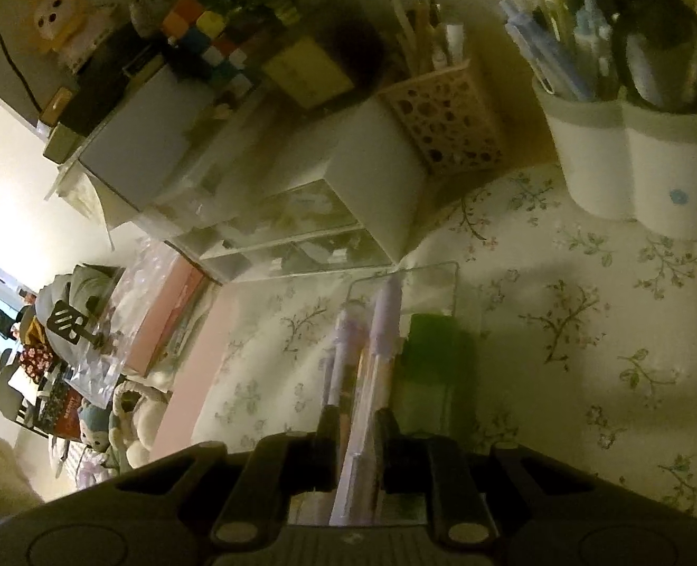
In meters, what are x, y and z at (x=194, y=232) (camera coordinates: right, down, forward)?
(-0.151, -0.052, 0.366)

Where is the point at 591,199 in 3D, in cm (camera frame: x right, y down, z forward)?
(14.5, -5.4, 20.1)

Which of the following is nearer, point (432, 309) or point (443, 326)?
point (443, 326)

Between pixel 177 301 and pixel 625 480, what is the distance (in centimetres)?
60.0

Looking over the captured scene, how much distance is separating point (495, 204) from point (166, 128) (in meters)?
0.247

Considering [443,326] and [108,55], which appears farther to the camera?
[108,55]

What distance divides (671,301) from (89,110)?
1.300 feet

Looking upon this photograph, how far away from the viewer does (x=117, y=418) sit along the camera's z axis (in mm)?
635

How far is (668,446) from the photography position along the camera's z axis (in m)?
0.121

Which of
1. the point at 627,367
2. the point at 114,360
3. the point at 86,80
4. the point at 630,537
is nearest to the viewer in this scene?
the point at 630,537

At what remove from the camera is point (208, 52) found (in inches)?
10.36

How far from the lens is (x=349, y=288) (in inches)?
11.61

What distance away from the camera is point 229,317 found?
376 millimetres

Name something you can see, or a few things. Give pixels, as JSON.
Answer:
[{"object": "pen", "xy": [368, 407]}]

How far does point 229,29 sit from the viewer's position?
244 millimetres

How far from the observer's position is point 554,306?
0.650 ft

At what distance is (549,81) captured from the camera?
158 mm
